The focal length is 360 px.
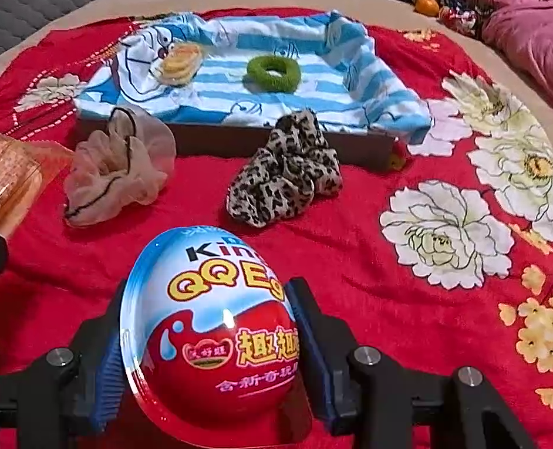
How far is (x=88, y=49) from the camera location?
477 mm

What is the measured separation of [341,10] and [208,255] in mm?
776

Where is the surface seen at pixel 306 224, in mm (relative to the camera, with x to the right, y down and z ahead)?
(21, 0, 252)

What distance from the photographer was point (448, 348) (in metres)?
0.196

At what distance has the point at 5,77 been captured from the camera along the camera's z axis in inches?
14.97

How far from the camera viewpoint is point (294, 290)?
109 millimetres

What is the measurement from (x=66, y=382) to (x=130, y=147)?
212 millimetres

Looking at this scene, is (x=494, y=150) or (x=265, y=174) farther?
(x=494, y=150)

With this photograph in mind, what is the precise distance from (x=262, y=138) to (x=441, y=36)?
0.467 meters

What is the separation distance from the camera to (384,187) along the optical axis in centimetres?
29.4

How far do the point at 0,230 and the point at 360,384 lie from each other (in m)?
0.144

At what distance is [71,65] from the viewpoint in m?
0.410

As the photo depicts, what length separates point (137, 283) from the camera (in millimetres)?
94

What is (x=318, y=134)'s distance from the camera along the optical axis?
270 mm

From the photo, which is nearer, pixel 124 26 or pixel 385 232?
pixel 385 232

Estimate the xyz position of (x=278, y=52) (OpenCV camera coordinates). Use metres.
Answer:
(0.009, -0.233, 0.455)

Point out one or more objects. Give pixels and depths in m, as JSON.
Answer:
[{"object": "toy egg", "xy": [212, 323], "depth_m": 0.081}, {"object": "cloth-lined tray", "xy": [248, 135], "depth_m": 0.302}]

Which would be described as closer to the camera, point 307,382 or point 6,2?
point 307,382
